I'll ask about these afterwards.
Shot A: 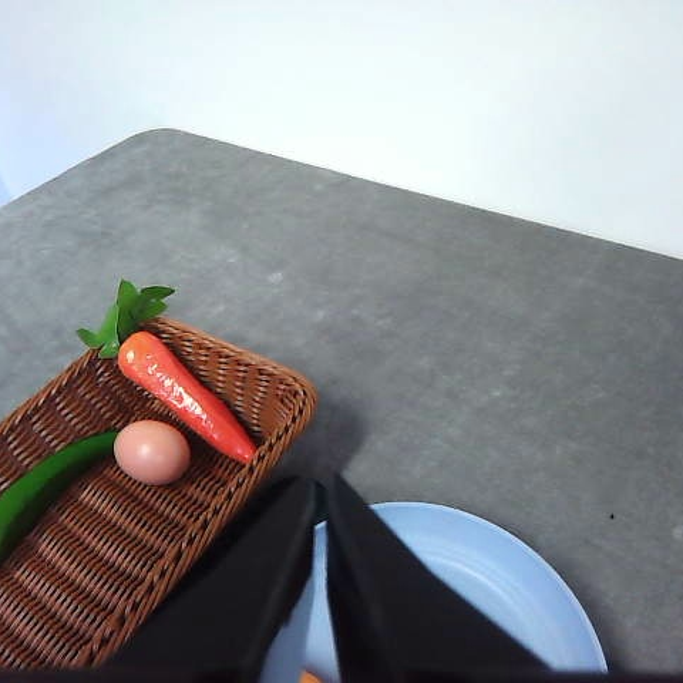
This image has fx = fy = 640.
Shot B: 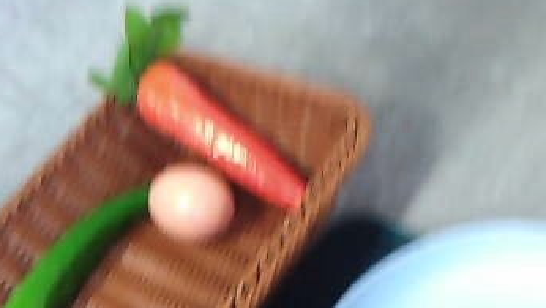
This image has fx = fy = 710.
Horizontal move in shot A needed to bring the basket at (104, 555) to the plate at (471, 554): right.
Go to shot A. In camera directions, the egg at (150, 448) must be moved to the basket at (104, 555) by 0.026 metres to the left, 0.068 metres down and 0.013 metres back.
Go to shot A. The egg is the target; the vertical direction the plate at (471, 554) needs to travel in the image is up.
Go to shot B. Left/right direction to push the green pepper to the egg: right.
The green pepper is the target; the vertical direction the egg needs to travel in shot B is down.
